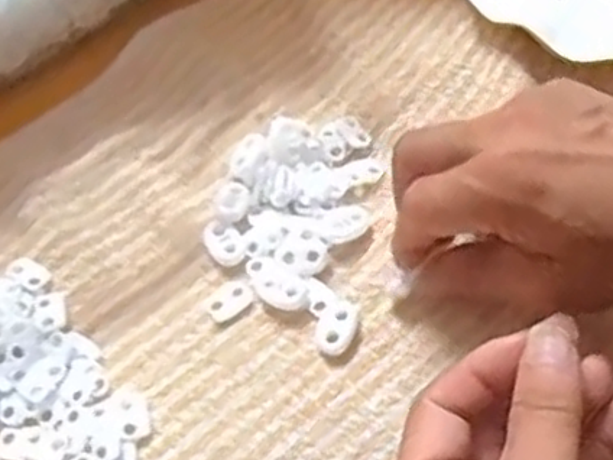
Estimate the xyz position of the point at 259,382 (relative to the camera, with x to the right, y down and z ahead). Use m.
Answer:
(-0.019, 0.062, 0.377)

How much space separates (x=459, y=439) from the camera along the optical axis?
1.016ft

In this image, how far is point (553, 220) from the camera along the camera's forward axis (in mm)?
308

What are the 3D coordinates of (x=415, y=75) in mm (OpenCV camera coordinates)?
(52, -74, 437)

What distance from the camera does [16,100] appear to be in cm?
50.4

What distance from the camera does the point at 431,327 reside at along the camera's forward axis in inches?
14.85

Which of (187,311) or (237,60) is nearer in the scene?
(187,311)

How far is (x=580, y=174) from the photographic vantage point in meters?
0.309

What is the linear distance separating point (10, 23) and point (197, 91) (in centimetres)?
8.7

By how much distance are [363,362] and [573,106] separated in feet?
0.432

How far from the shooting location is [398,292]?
1.243 feet

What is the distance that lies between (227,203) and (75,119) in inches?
3.65

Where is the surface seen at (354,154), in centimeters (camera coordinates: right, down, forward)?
(2.2, -3.4, 41.6)

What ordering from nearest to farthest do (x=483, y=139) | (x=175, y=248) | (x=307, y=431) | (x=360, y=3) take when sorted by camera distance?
(x=483, y=139), (x=307, y=431), (x=175, y=248), (x=360, y=3)

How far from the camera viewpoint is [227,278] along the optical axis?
1.304 ft

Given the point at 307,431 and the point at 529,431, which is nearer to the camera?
the point at 529,431

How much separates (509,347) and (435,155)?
0.255 feet

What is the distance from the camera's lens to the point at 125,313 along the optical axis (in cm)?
39.6

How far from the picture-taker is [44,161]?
0.435 m

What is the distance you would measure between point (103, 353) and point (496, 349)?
0.543 ft

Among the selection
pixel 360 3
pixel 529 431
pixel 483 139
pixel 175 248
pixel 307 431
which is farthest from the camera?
pixel 360 3

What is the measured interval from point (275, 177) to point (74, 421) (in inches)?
5.10

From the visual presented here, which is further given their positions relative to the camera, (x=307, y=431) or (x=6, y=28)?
(x=6, y=28)
